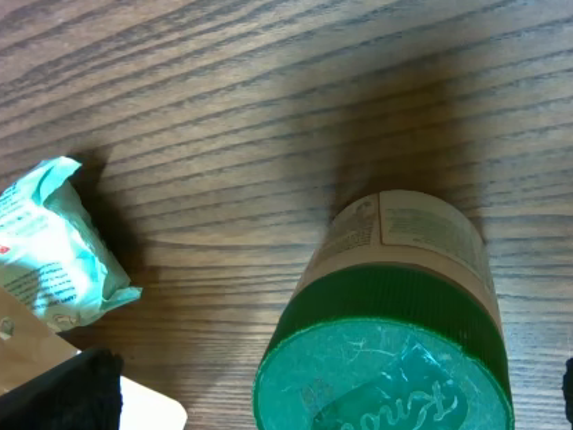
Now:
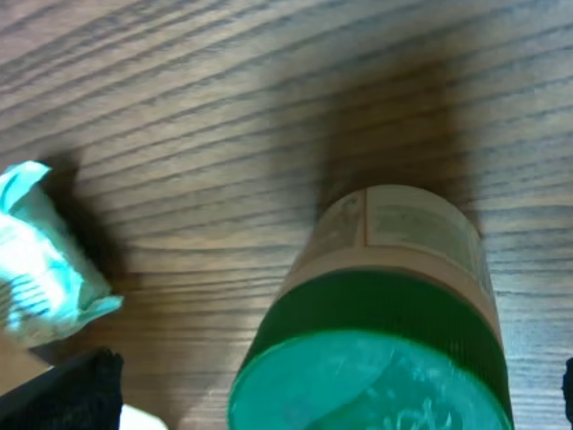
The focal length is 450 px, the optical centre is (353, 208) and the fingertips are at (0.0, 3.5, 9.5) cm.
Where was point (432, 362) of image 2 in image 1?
[443, 349]
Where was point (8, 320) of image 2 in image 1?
[35, 305]
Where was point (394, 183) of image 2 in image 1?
[404, 188]
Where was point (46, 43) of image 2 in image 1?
[83, 47]
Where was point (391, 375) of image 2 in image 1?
[405, 359]
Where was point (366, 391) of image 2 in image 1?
[381, 374]
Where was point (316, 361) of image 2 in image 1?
[337, 346]
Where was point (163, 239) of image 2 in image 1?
[182, 235]
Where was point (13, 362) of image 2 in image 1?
[42, 344]
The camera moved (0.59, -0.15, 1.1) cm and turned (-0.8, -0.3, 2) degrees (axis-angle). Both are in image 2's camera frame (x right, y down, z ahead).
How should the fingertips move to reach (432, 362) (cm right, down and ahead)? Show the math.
Same point in image 1: (443, 349)
Lens distortion: small
Corrected for the turn = (443, 349) rotated by (0.8, 0.3, -2) degrees = (450, 339)
Shift in y = 339 - 362 = -23 px
Pixels from centre = 339 - 208 = 131 px
Depth = (focal length * move down - pixels from centre * move ahead) / shift = (450 * (-0.15) - 131 * 1.1) / (-23) = (-67.5 - 144.1) / (-23) = -211.6 / (-23) = 9.2 cm
Right of the camera = (x - centre x) * depth / focal length = (432 - 353) * 9.2 / 450 = 1.6 cm
Down from the camera = (y - centre y) * depth / focal length = (362 - 208) * 9.2 / 450 = 3.1 cm
Offset = (right, down, depth) - fingertips = (1.6, 3.1, 9.2) - (0.0, 3.5, 9.5) = (1.6, -0.4, -0.3) cm
If I closed now, would that point be between the fingertips? yes
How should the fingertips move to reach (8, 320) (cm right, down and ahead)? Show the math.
Same point in image 1: (35, 305)
Lens distortion: small
Corrected for the turn = (35, 305) rotated by (0.8, 0.3, -2) degrees = (43, 309)
Shift in x = 43 - 8 = 35 px
Pixels from centre = 43 - 353 = -310 px
Depth = (focal length * move right - pixels from centre * move ahead) / shift = (450 * 0.59 - (-310) * 1.1) / 35 = (265.5 - (-341)) / 35 = 606.5 / 35 = 17.3 cm
Right of the camera ≈ -13.4 cm
Down from the camera ≈ 4.4 cm
Offset = (right, down, depth) - fingertips = (-13.4, 4.4, 17.3) - (0.0, 3.5, 9.5) = (-13.4, 0.9, 7.8) cm
If I closed now, would that point be between the fingertips? no
